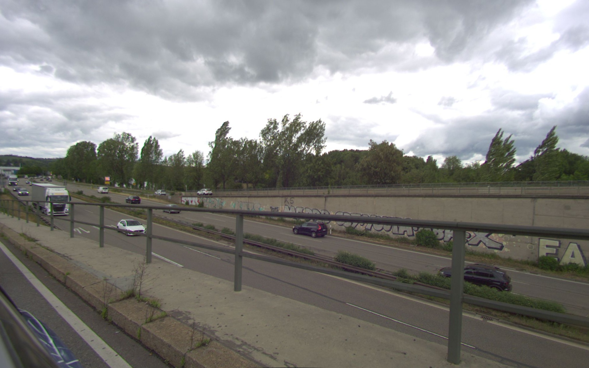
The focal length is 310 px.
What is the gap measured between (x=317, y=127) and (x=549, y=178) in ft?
140

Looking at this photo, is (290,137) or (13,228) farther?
(290,137)

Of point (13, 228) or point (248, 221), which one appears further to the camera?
point (248, 221)

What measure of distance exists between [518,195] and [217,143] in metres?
60.2

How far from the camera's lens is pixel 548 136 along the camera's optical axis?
34226 mm

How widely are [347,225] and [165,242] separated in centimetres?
2130

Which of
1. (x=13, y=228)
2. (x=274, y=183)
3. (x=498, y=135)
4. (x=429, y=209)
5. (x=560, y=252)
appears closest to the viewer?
(x=13, y=228)

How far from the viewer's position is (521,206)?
27.0 meters

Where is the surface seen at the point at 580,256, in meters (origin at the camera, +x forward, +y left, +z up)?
(24.36, -23.16, -5.69)

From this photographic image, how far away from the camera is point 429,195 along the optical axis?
3191 cm

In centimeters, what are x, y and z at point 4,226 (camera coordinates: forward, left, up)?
(1283, 1197, -178)

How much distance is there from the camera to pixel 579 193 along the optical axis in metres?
29.2

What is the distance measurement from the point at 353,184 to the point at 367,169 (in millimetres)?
14139

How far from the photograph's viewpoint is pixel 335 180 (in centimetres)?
5520

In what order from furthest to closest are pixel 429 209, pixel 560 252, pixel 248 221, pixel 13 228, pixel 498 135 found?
1. pixel 248 221
2. pixel 498 135
3. pixel 429 209
4. pixel 560 252
5. pixel 13 228

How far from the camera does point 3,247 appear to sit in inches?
337

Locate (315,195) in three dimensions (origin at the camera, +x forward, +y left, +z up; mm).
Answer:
(41925, -3501, -1710)

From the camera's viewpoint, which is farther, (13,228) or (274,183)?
(274,183)

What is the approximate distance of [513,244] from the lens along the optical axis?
2731 cm

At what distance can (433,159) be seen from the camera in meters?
41.8

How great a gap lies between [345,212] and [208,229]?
665 inches

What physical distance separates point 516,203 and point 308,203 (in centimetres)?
2358

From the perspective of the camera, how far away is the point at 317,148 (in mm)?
66991
